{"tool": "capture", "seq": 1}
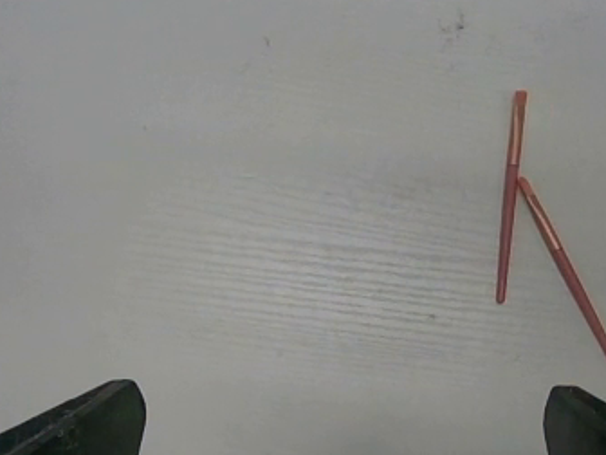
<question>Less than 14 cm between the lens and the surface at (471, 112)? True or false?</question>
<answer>False.</answer>
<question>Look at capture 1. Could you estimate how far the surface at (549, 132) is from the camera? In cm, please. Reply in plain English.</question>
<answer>Approximately 34.4 cm.</answer>
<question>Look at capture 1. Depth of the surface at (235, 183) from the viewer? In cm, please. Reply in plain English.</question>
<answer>35.4 cm.</answer>
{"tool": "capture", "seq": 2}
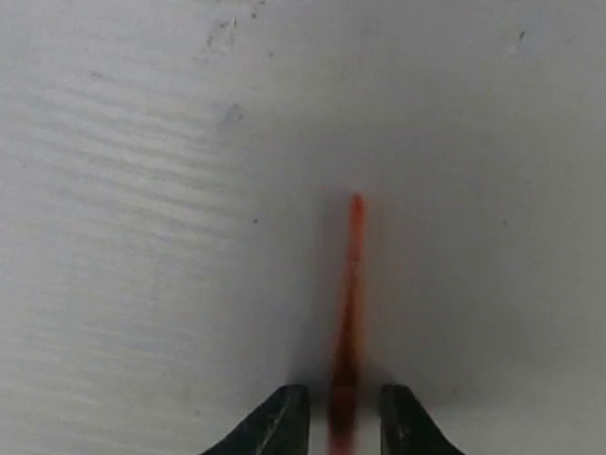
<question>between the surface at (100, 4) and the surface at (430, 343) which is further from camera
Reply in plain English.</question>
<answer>Probably the surface at (430, 343).</answer>
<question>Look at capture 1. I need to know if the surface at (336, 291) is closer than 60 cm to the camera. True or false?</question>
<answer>True.</answer>
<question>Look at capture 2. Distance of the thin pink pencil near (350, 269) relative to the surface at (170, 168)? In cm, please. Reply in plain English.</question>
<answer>It comes to 3.8 cm.</answer>
